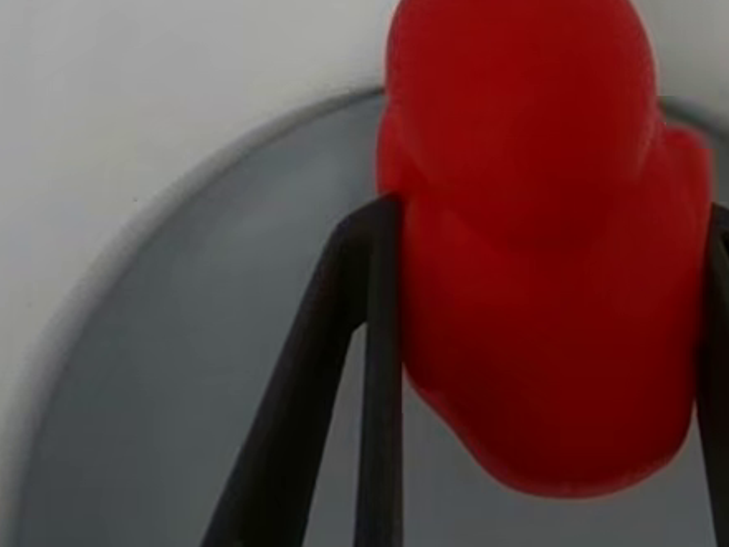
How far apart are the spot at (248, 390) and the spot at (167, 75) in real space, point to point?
approx 10.4 cm
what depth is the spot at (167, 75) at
Approximately 32.0 cm.
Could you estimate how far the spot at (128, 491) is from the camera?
I'd say 27.0 cm.
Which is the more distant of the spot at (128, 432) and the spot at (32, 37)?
the spot at (32, 37)
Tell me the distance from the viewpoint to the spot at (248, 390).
The camera is 27.1 cm from the spot at (248, 390).
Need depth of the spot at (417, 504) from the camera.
25.3 cm or so.
